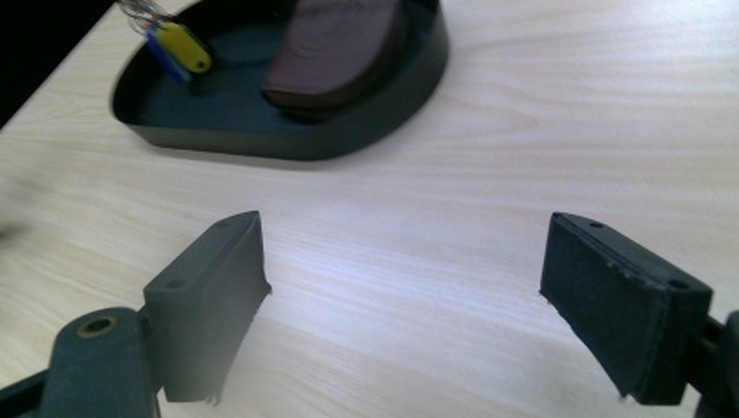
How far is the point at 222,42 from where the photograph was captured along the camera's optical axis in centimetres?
35.6

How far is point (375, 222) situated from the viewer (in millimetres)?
198

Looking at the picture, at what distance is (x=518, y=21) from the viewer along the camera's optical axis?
0.231 m

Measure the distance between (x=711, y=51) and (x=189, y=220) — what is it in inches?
11.87

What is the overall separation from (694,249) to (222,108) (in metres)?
0.304

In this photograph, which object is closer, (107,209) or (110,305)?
(110,305)

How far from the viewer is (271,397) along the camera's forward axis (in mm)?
171

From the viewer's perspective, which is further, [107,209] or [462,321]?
[107,209]

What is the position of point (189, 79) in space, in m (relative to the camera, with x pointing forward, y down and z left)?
(0.338, -0.116, 0.161)

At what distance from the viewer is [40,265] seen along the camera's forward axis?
289 mm

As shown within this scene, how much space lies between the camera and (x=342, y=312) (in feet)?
0.592

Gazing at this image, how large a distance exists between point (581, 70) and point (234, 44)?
288 millimetres

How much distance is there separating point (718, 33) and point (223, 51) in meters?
0.349

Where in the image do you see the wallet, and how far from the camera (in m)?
(337, 47), 0.233 m

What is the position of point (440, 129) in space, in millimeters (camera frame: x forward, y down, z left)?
(213, -44, -40)

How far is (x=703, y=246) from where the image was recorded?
140 mm

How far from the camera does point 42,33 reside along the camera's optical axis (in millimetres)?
576

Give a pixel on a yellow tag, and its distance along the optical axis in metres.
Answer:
(185, 46), 0.317 metres

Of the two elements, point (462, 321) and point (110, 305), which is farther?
point (110, 305)
